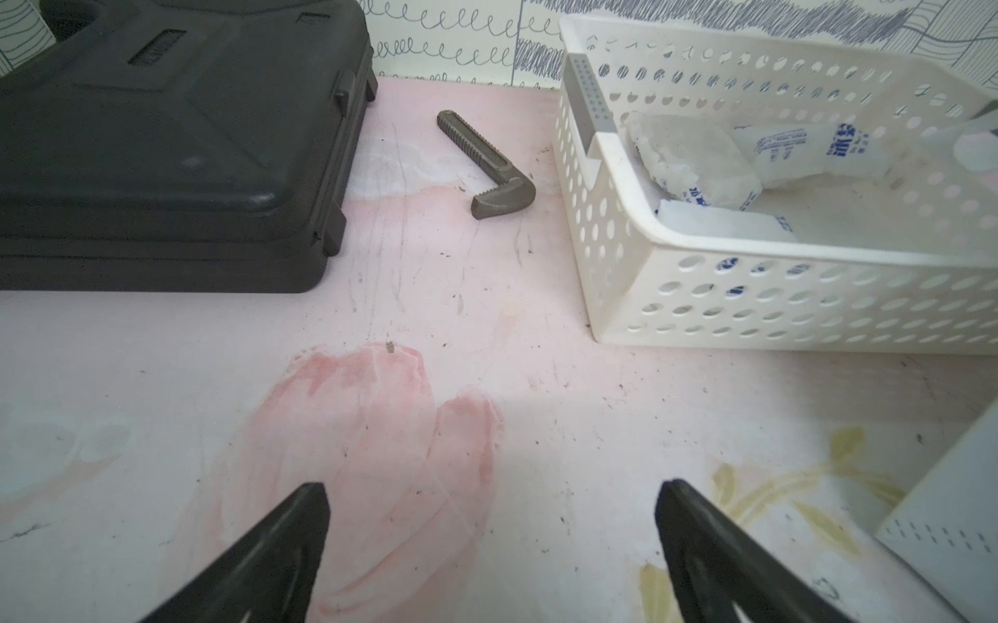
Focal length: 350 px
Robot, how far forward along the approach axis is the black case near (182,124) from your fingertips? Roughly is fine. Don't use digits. four inches
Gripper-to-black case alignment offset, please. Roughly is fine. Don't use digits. five inches left, three inches up
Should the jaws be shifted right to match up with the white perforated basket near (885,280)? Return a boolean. true
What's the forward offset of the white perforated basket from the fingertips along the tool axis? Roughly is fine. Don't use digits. three inches
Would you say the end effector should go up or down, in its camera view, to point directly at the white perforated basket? up
